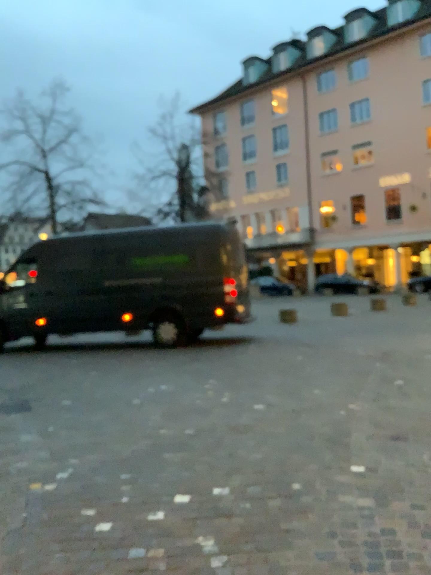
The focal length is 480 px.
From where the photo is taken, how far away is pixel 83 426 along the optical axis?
4.86m

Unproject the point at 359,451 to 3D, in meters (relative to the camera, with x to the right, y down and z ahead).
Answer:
(1.10, 1.30, 3.70)

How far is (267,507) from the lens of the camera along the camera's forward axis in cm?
289

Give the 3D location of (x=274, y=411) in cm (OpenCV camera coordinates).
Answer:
(60, 132, 494)

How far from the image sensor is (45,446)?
4.36 m

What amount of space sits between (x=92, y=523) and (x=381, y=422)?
2.70 meters

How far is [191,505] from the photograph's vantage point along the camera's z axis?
3.00 m

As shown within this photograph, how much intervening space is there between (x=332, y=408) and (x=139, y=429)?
6.32 ft

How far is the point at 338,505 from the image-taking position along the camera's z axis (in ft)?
9.37

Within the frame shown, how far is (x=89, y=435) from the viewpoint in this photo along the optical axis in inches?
180

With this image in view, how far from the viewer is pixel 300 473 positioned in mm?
3352

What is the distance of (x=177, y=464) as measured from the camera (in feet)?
12.1

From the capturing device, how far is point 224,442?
162 inches

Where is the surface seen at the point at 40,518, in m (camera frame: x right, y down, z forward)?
(-1.06, 1.45, 2.95)
